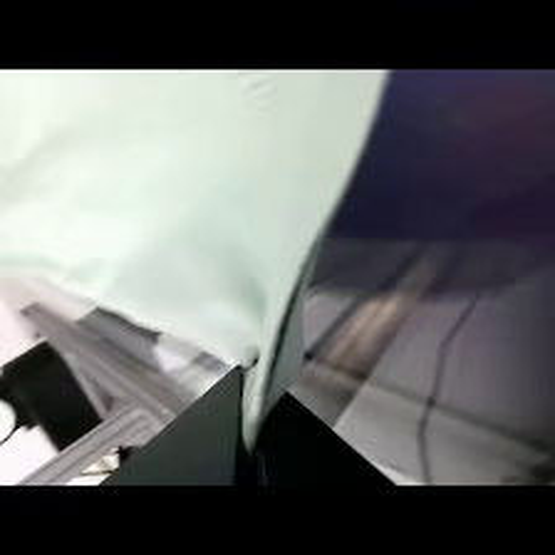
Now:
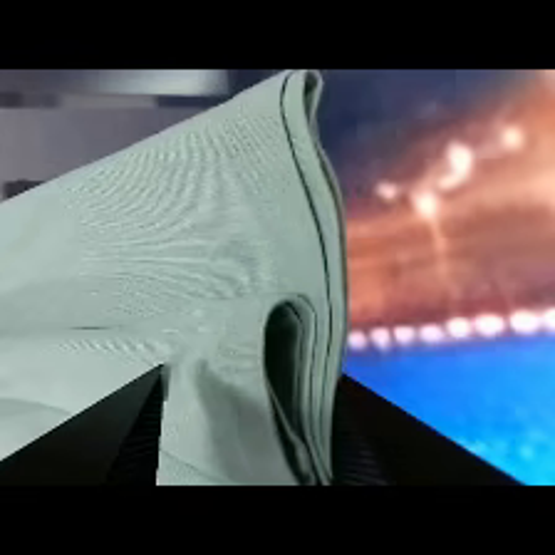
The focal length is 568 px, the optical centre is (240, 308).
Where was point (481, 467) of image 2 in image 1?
on the gripper
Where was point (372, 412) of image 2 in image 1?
on the gripper
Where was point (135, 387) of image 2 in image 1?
on the gripper
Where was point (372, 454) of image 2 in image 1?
on the gripper
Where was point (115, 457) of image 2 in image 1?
on the gripper
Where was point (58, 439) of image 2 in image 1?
on the gripper
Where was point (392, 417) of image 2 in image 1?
on the gripper
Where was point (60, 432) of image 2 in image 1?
on the gripper
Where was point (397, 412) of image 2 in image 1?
on the gripper
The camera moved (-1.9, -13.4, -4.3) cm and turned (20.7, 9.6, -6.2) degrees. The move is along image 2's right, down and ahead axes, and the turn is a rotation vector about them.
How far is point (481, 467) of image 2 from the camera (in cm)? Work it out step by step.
Same point in image 1: it moves with the camera, so can't triangulate
Depth by eye ≈ 13.0 cm
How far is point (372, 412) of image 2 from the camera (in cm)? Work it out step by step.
Same point in image 1: it moves with the camera, so can't triangulate
Depth by eye ≈ 16.0 cm
